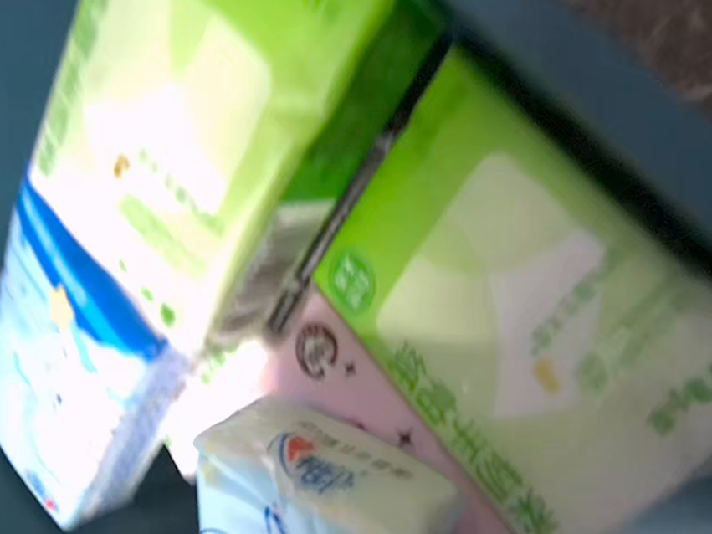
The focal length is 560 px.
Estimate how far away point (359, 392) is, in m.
0.104
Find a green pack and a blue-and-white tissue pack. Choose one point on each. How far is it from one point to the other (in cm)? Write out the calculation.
Green pack: pixel (250, 43), depth ≈ 8.2 cm
Blue-and-white tissue pack: pixel (328, 517), depth ≈ 8.8 cm
Difference across the image ≈ 6.7 cm
Depth difference = 8.8 - 8.2 = 0.6 cm
Distance = √(difference across the image² + depth difference²) = √(6.7² + 0.6²) = 6.7 cm
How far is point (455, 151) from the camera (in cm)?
9.1
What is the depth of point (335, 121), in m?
0.085
